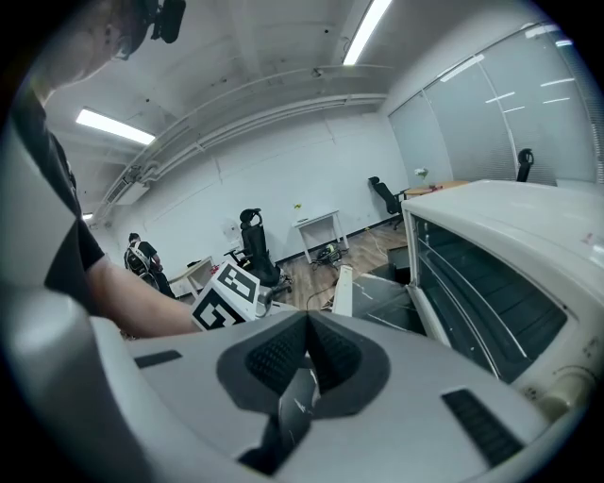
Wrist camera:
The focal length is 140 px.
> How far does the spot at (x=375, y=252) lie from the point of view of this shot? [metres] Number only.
2.075
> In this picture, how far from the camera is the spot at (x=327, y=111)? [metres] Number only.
2.412
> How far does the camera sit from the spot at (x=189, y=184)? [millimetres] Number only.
2408
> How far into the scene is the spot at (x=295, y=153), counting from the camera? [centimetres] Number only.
254.8
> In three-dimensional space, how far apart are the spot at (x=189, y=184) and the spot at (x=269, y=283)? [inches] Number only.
110.6
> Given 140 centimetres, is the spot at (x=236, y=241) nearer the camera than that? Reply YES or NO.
NO
